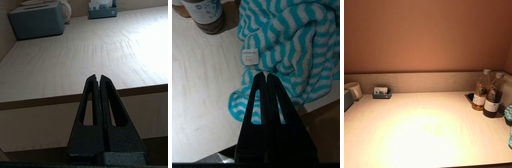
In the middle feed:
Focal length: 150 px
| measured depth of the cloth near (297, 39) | 0.203 m |
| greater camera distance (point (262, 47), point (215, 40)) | point (215, 40) |
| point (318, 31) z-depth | 0.199 m |
